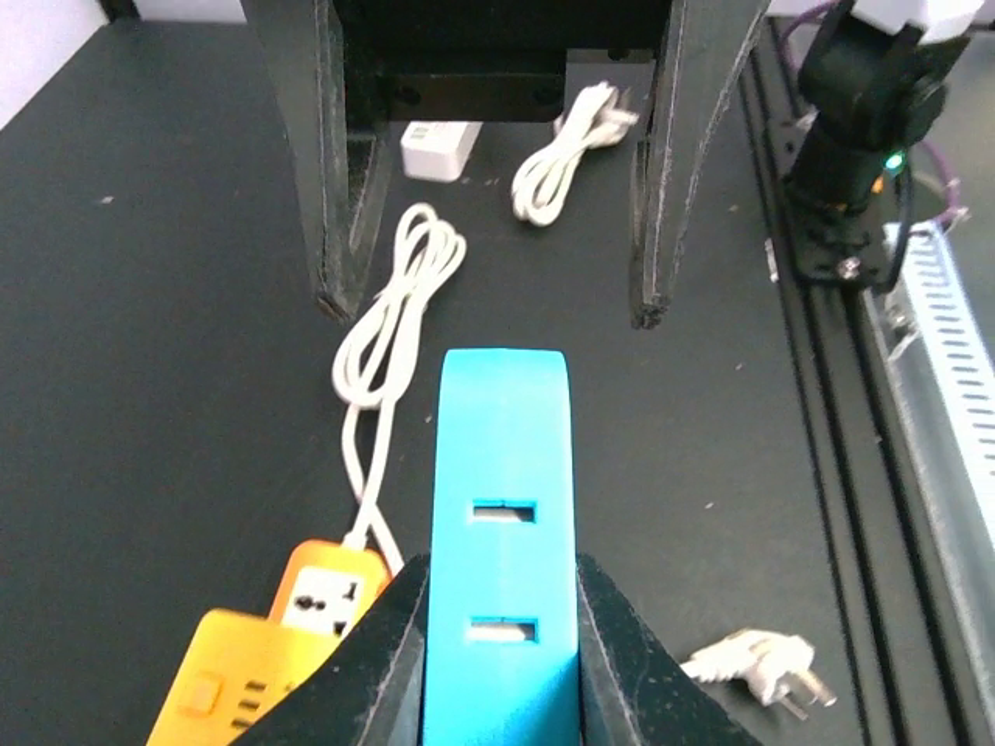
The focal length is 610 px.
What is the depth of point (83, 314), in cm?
45.1
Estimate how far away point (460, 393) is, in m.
0.075
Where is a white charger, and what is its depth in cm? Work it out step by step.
Position in the image: (437, 148)
Endpoints: (403, 151), (470, 151)
Size in pixels = 470 - 403 = 67 px
True size ≈ 5.8 cm
Distance from the camera = focal length · true size / size in pixels = 610 · 5.8 / 67 = 52.8 cm
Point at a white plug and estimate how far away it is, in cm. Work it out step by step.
Position in the image: (771, 661)
Endpoints: (754, 695), (778, 632)
Size in pixels = √((778 - 754)² + (695 - 632)²) = 67 px
True size ≈ 3.3 cm
Distance from the camera = focal length · true size / size in pixels = 610 · 3.3 / 67 = 30.0 cm
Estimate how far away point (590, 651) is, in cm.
7.2
